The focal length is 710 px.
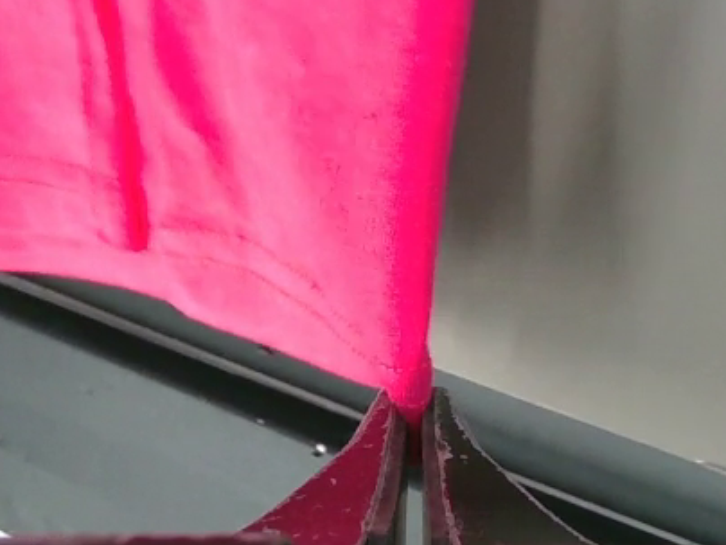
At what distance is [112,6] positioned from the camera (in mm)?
171

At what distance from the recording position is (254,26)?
0.148 meters

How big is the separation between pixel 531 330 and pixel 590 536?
6.5 centimetres

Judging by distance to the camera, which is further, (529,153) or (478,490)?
(529,153)

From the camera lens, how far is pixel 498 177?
0.493 feet

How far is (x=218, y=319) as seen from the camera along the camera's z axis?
0.185m

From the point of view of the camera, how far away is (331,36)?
138 mm

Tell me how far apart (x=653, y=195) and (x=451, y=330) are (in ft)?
0.191

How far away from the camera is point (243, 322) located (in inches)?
7.08

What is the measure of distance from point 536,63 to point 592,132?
0.017 m

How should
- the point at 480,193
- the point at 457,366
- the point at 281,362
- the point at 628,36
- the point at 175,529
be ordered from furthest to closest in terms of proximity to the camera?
the point at 175,529
the point at 281,362
the point at 457,366
the point at 480,193
the point at 628,36

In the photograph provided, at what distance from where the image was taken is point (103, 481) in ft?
0.868

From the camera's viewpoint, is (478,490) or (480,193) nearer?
(478,490)

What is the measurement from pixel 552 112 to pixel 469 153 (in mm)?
20

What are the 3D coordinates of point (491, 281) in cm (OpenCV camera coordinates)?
(3.0, 0.2, 16.1)

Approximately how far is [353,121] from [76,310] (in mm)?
149

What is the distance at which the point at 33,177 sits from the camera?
0.199 meters

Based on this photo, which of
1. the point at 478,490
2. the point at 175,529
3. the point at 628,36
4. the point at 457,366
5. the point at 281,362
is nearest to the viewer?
the point at 478,490

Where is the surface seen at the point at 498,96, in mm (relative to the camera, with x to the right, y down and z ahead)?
(28, -36, 143)

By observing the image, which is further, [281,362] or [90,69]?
[281,362]

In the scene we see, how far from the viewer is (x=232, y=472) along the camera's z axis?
229 mm

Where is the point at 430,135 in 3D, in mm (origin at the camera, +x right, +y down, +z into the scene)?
(13, -26, 133)

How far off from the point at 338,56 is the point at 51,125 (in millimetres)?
94
